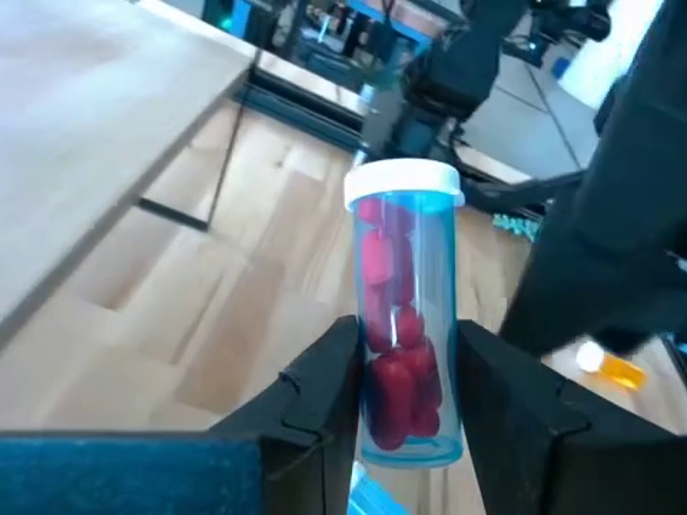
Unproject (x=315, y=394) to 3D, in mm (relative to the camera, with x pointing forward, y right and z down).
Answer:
(69, -4, 20)

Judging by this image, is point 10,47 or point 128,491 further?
point 10,47

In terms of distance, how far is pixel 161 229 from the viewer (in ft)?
1.22

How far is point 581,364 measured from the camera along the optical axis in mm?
443

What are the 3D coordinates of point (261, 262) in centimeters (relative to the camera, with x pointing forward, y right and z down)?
(38.5, -6.7, 0.4)

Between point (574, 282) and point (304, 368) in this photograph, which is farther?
point (574, 282)

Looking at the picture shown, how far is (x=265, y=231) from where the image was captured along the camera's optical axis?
1.361ft

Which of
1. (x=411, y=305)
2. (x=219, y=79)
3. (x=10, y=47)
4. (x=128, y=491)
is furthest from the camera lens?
(x=219, y=79)

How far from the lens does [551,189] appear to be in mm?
565

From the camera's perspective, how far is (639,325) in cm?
13.9

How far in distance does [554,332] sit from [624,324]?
21 millimetres

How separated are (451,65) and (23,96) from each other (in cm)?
40.6

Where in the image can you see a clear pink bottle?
(404, 309)

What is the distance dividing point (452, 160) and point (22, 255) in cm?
52.5

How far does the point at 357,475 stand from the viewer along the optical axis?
25.5cm

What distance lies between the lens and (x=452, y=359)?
97mm

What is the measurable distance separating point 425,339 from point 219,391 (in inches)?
8.83

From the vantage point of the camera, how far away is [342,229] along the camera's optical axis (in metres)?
0.46
